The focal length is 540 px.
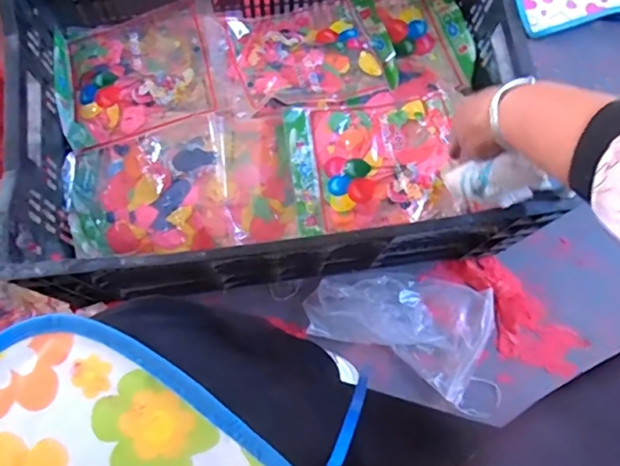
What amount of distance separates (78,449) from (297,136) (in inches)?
19.03

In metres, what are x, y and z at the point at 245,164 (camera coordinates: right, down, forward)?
(-0.081, -0.086, 0.679)

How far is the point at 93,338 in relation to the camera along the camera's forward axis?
0.899 ft

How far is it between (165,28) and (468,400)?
656 mm

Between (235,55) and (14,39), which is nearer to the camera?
(14,39)

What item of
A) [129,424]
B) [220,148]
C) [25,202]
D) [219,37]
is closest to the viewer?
[129,424]

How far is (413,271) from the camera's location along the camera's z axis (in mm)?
775

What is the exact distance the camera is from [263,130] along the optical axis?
0.696m

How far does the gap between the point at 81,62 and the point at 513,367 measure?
721mm

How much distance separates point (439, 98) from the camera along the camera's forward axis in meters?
0.693

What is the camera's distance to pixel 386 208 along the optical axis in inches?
26.71

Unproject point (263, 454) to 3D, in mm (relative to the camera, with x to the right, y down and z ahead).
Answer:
(-23, 110, 267)

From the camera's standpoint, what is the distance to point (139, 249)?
2.212ft

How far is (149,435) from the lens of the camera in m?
0.272

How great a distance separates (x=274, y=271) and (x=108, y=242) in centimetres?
21.3

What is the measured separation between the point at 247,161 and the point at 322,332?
0.247 metres

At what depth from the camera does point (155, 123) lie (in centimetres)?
69.3

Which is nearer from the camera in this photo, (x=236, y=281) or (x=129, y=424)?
(x=129, y=424)

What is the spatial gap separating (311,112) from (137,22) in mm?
298

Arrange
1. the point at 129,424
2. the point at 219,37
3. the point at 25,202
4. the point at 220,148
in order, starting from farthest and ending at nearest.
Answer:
1. the point at 219,37
2. the point at 220,148
3. the point at 25,202
4. the point at 129,424

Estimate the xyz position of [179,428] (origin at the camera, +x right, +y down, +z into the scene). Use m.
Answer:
(-0.065, 0.098, 0.270)

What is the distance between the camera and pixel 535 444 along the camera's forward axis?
188 millimetres

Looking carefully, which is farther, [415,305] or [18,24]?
[415,305]
